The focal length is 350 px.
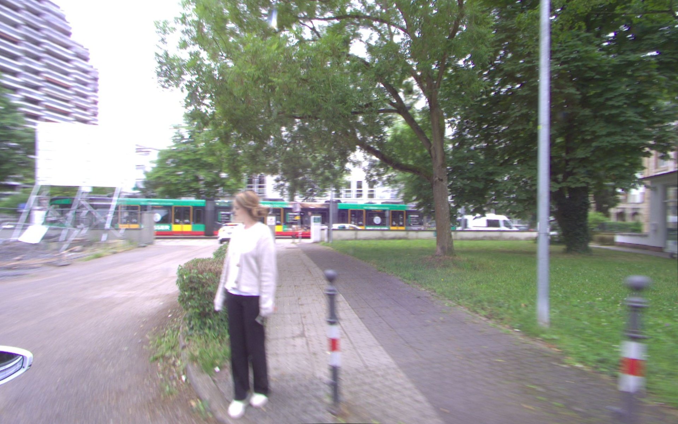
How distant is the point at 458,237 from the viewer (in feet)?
84.6

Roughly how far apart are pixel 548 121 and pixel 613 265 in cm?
867

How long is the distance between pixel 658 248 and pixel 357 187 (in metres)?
40.4

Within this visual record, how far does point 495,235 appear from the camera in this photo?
86.8ft

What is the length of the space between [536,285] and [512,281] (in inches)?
21.1

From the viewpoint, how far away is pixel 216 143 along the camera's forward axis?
10.6 metres

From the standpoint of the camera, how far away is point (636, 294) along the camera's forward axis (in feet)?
20.2

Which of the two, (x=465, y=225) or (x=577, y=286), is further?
(x=465, y=225)

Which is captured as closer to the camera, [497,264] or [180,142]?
[497,264]

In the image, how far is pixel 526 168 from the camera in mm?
13250

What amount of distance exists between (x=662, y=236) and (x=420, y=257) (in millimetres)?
14899

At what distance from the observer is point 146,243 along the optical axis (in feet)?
69.7

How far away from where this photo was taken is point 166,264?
40.7 ft

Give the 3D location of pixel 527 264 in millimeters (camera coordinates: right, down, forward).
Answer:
(5561, 1305, 10240)

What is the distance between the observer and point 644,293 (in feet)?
20.8

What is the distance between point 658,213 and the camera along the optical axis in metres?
17.7

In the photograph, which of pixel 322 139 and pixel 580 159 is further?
pixel 580 159

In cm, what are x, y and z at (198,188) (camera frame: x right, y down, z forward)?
(-1649, -337, 4054)

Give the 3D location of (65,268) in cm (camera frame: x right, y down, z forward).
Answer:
(-911, 161, 1155)

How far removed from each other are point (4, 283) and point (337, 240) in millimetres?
16605

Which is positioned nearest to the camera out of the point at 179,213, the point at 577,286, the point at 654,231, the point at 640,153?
the point at 577,286

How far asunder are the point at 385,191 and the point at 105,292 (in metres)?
53.0

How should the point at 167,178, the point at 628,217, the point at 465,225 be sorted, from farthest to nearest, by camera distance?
1. the point at 628,217
2. the point at 167,178
3. the point at 465,225
